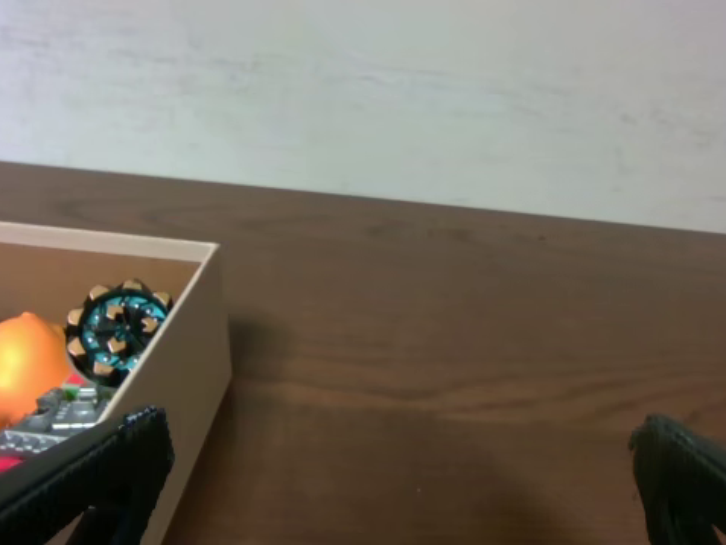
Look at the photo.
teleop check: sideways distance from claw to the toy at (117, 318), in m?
left by 0.128 metres
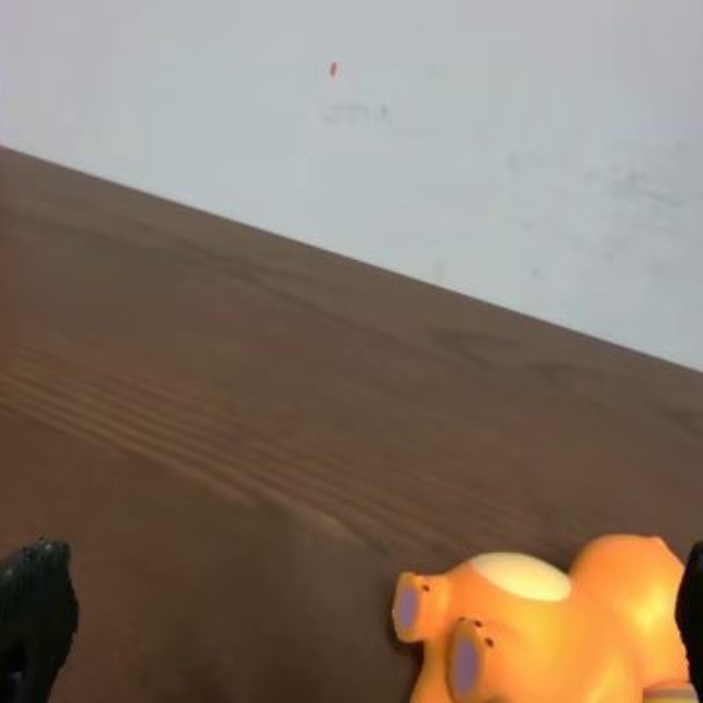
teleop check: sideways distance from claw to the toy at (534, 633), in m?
right by 0.058 metres
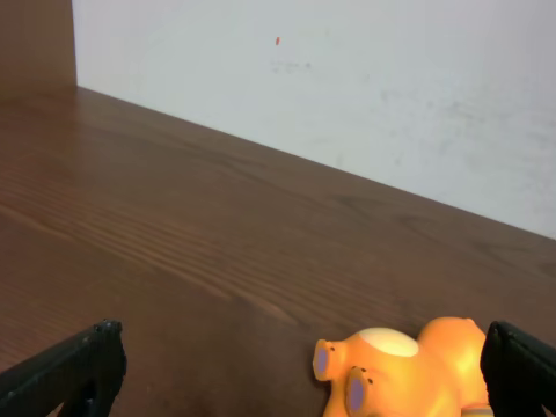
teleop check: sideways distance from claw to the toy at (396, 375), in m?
right by 0.058 metres
